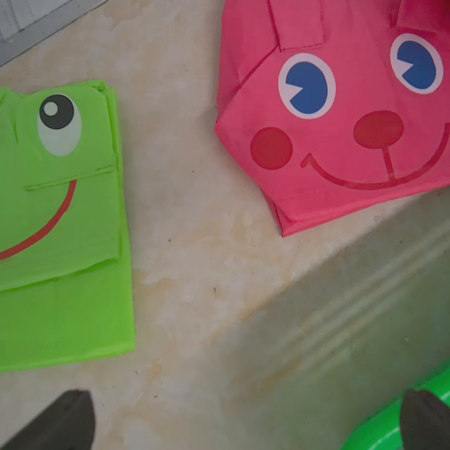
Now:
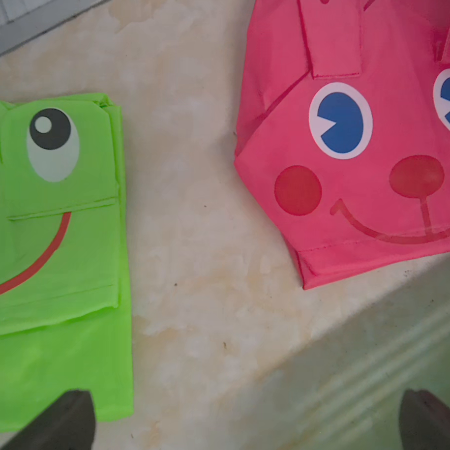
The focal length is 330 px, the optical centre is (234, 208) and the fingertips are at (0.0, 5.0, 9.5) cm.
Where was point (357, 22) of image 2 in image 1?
[318, 0]
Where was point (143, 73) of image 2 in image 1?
[135, 62]
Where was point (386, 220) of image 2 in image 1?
[352, 169]
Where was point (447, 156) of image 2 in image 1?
[406, 110]
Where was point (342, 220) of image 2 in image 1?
[312, 171]
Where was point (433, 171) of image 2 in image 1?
[393, 124]
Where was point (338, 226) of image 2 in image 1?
[309, 177]
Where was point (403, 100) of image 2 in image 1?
[363, 64]
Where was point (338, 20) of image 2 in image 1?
[300, 0]
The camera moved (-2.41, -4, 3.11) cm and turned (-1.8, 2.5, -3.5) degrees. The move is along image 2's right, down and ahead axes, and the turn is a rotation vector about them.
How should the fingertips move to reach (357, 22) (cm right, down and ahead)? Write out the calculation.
Match in image 1: (318, 0)
Lens distortion: small
With the camera's turn undone = (318, 0) rotated by (1.8, -2.5, 3.5) degrees = (317, -7)
Shift in x = 317 - 357 = -40 px
Pixels from centre = 317 - 234 = 83 px
Depth = (focal length × move right - pixels from centre × move ahead) / shift = (330 × (-2.41) - 83 × 3.11) / (-40) = (-795.3 - 258.13) / (-40) = -1053.43 / (-40) = 26.3 cm
Right of the camera ≈ 9.8 cm
Down from the camera ≈ -14.0 cm
Offset = (right, down, depth) - fingertips = (9.8, -14.0, 26.3) - (0.0, 5.0, 9.5) = (9.8, -19.0, 16.8) cm
Between the fingers? no
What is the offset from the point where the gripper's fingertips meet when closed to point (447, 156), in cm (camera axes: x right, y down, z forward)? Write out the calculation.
Match in image 1: (406, 110)
Lens distortion: small
With the camera's turn undone = (406, 110) rotated by (1.8, -2.5, 3.5) degrees = (395, 111)
Shift in x = 395 - 447 = -52 px
Pixels from centre = 395 - 234 = 161 px
Depth = (focal length × move right - pixels from centre × move ahead) / shift = (330 × (-2.41) - 161 × 3.11) / (-52) = (-795.3 - 500.71) / (-52) = -1296.01 / (-52) = 24.9 cm
Right of the camera = (x - centre x) × depth / focal length = (447 - 234) × 24.9 / 330 = 16.1 cm
Down from the camera = (y - centre y) × depth / focal length = (156 - 208) × 24.9 / 330 = -3.9 cm
Offset = (right, down, depth) - fingertips = (16.1, -3.9, 24.9) - (0.0, 5.0, 9.5) = (16.1, -8.9, 15.4) cm
Between the fingers? no
